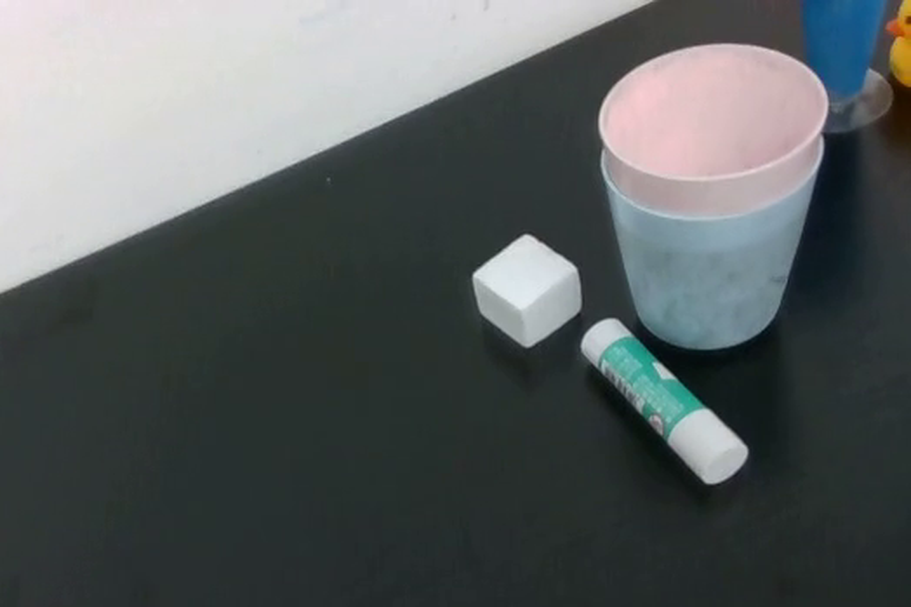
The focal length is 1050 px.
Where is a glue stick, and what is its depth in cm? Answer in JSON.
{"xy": [692, 430], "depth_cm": 41.3}
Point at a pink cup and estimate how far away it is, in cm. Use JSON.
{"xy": [711, 129], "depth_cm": 42.8}
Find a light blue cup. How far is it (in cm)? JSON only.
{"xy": [708, 277], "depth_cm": 41.6}
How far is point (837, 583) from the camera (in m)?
0.38
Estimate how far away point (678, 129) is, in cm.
42.8
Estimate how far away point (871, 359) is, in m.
0.43
